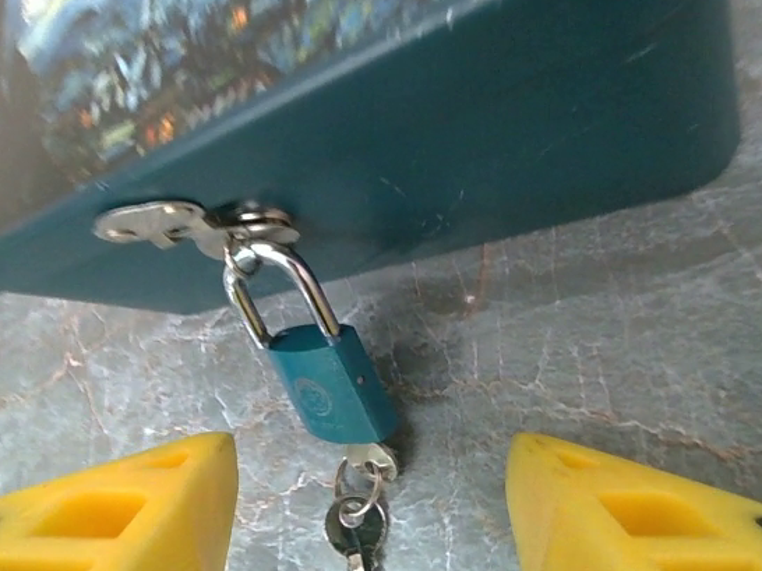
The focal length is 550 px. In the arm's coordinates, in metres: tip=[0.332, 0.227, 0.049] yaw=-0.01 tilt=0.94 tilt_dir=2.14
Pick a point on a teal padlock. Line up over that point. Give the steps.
Teal padlock: at (331, 383)
Going straight down, the gripper lands at: (461, 450)
Offset right in the picture ≈ -0.014 m
Offset up in the picture ≈ 0.013 m
Picture right, in the arm's axes = (cos(yaw), sin(yaw)) = (cos(-0.01), sin(-0.01)) = (1.000, -0.010)
Picture up, in the arm's axes = (-sin(yaw), cos(yaw)) = (0.010, 1.000)
Move = offset right × picture right + offset up × picture up = -0.014 × (1.000, -0.010) + 0.013 × (0.010, 1.000) = (-0.014, 0.013) m
Target = tip + move = (0.332, 0.227) + (-0.014, 0.013) = (0.318, 0.240) m
Distance to move = √((-0.014)² + 0.013²) = 0.019 m
Already lined up (within 0.02 m)? 0.019 < 0.02, so yes
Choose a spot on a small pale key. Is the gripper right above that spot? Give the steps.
Small pale key: at (376, 460)
Going straight down, the gripper lands at: (461, 450)
Offset right in the picture ≈ -0.020 m
Offset up in the picture ≈ -0.003 m
Picture right, in the arm's axes = (cos(yaw), sin(yaw)) = (cos(-0.01), sin(-0.01)) = (1.000, -0.010)
Picture up, in the arm's axes = (-sin(yaw), cos(yaw)) = (0.010, 1.000)
Move = offset right × picture right + offset up × picture up = -0.020 × (1.000, -0.010) + (-0.003) × (0.010, 1.000) = (-0.020, -0.003) m
Target = tip + move = (0.332, 0.227) + (-0.020, -0.003) = (0.312, 0.224) m
Distance to move = √((-0.020)² + (-0.003)²) = 0.02022 m
Lined up (within 0.02 m)? 0.02022 ≥ 0.02, so no
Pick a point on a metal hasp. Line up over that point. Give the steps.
Metal hasp: at (184, 222)
Going straight down, the gripper lands at: (461, 450)
Offset right in the picture ≈ -0.016 m
Offset up in the picture ≈ 0.038 m
Picture right, in the arm's axes = (cos(yaw), sin(yaw)) = (cos(-0.01), sin(-0.01)) = (1.000, -0.010)
Picture up, in the arm's axes = (-sin(yaw), cos(yaw)) = (0.010, 1.000)
Move = offset right × picture right + offset up × picture up = -0.016 × (1.000, -0.010) + 0.038 × (0.010, 1.000) = (-0.016, 0.038) m
Target = tip + move = (0.332, 0.227) + (-0.016, 0.038) = (0.316, 0.265) m
Distance to move = √((-0.016)² + 0.038²) = 0.041 m
Already lined up (within 0.02 m)? 0.041 ≥ 0.02, so no
